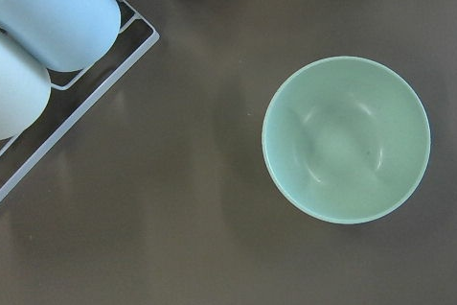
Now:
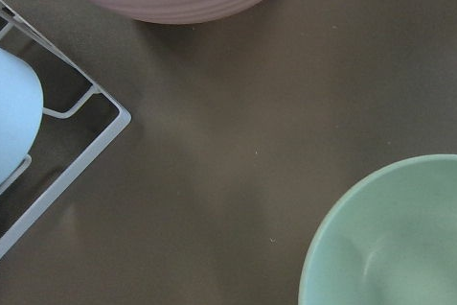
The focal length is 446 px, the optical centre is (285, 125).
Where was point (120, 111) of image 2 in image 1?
[153, 31]
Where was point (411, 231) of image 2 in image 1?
[333, 110]
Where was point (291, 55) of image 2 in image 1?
out of view
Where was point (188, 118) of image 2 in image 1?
[196, 37]
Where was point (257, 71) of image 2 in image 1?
[242, 9]
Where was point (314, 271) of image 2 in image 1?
[271, 119]
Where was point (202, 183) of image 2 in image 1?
[205, 78]
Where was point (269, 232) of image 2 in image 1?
[247, 109]
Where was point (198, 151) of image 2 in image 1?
[203, 58]
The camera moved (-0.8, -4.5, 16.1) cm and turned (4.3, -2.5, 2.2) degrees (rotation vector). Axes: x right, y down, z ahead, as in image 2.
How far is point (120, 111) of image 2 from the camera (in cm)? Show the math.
Same point in image 1: (153, 31)
Lens distortion: small
Without the rotation = (153, 31) rotated by (-4.3, 2.5, -2.2) degrees = (173, 71)
Disparity in x = 173 − 120 = 53 px
Pixels from centre = 173 − 285 = -112 px
Depth = (focal length × move right − pixels from centre × move ahead) ÷ disparity = (446 × (-0.8) − (-112) × 16.1) ÷ 53 = (-356.8 − (-1803.2)) ÷ 53 = 1446.4 ÷ 53 = 27.3 cm
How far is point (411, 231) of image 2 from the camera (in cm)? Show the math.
Same point in image 1: (333, 110)
Lens distortion: small
Without the rotation = (333, 110) rotated by (-4.3, 2.5, -2.2) degrees = (353, 141)
Disparity in y = 141 − 231 = -90 px
Pixels from centre = 141 − 125 = 16 px
Depth = (focal length × move down − pixels from centre × move ahead) ÷ disparity = (446 × (-4.5) − 16 × 16.1) ÷ (-90) = (-2007 − 257.6) ÷ (-90) = -2264.6 ÷ (-90) = 25.2 cm
